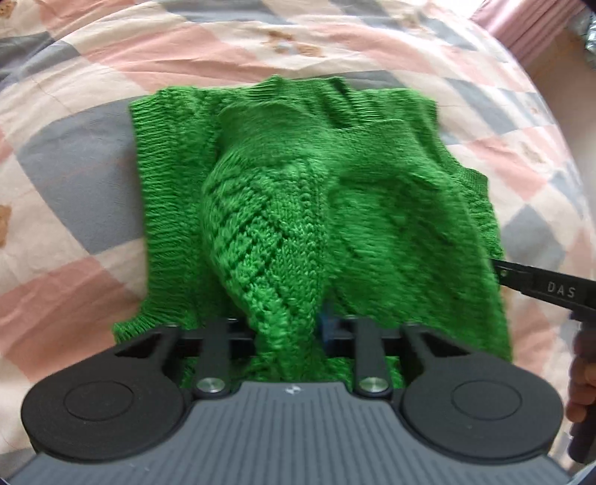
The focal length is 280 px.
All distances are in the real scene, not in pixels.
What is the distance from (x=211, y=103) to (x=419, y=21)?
1.904 ft

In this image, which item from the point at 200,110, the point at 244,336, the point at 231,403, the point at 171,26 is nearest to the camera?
the point at 231,403

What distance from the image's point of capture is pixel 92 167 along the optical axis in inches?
6.00

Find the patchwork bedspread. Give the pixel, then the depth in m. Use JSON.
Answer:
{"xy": [75, 175], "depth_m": 0.146}

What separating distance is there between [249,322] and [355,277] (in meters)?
0.076

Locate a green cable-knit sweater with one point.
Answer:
[305, 194]

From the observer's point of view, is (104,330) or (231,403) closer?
(231,403)

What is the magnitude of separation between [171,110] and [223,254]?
0.121m

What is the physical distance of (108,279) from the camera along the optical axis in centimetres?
14.2

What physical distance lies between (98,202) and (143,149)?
46 millimetres

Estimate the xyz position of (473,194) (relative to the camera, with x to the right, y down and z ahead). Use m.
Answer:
(0.172, -0.041, 0.219)

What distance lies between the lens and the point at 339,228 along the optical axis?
163 millimetres

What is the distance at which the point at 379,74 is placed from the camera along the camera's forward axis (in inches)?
11.28

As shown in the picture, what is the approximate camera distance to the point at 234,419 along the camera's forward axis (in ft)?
0.159

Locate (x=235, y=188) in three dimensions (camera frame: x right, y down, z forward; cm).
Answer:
(-2.8, -2.5, 13.4)

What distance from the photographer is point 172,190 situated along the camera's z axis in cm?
15.6

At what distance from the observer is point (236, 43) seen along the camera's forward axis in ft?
0.796

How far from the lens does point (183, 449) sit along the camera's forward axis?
38mm

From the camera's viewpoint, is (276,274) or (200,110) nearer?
(276,274)
